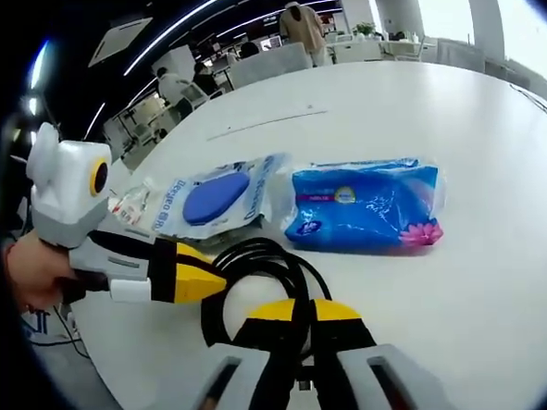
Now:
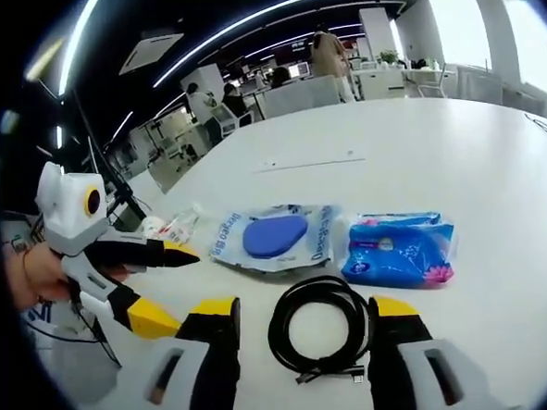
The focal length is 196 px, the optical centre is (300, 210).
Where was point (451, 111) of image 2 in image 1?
[429, 74]
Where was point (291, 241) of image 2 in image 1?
[228, 201]
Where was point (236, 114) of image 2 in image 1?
[207, 92]
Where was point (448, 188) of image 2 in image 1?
[426, 135]
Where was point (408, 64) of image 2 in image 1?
[386, 36]
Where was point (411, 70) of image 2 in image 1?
[388, 42]
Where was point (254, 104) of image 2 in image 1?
[225, 81]
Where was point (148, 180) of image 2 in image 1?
[122, 169]
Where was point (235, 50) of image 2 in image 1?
[206, 30]
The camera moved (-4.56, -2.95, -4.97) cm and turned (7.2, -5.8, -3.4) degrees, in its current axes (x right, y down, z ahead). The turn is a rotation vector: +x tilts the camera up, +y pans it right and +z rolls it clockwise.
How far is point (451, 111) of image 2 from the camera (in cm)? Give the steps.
In image 1: (429, 74)
Lens distortion: too large to triangulate
Depth ~ 50.8 cm
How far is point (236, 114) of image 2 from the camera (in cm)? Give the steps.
In image 1: (207, 92)
Lens distortion: too large to triangulate
Depth ~ 262.1 cm
